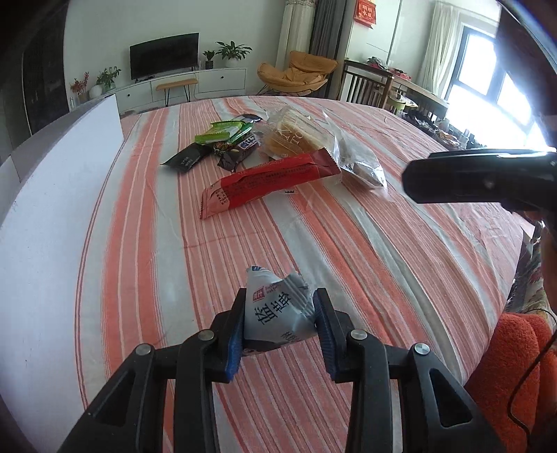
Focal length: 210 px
depth of the point at (x=226, y=100)
Measure in mm. No need to be exact. Leave out the unit. 472
Estimate the distance that separates the point at (x=391, y=98) and the point at (x=391, y=227). Measure in mm. No need to be exact. Leave out the unit. 2069
Estimate depth: the point at (x=248, y=369). Measure in mm. No need to be exact. Leave out the unit. 118
From this vantage point, how far off is the point at (x=391, y=98) (mm)? No need to be exact. Leave out the unit. 1511
is the point at (x=453, y=336) more distant from the lens than the point at (x=228, y=88)
True or false? False.
So how far away from us is the point at (x=391, y=227) in this picture (mm)? No need to be exact. Leave out the unit. 221
i need the depth for the point at (x=189, y=277)
Measure in mm. No need to be exact. Leave out the unit. 154
